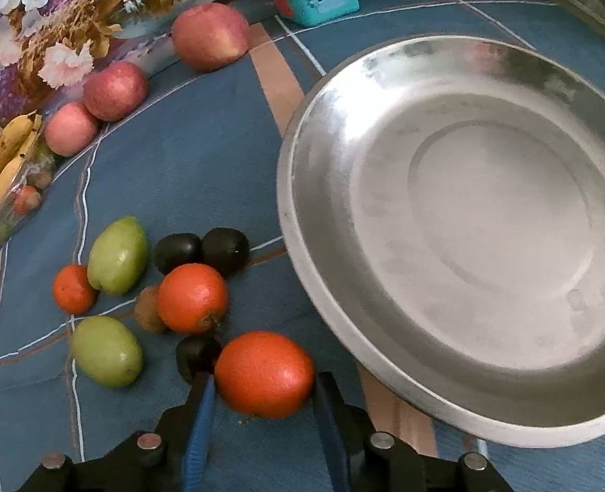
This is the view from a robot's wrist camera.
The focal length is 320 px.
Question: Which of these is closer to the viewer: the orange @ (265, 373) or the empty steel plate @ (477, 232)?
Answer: the orange

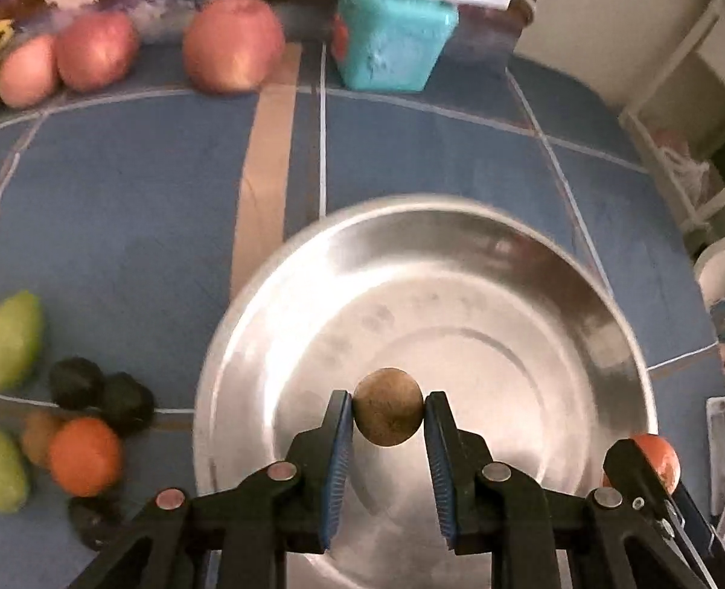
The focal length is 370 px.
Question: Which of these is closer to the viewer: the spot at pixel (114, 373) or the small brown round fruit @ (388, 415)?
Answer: the small brown round fruit @ (388, 415)

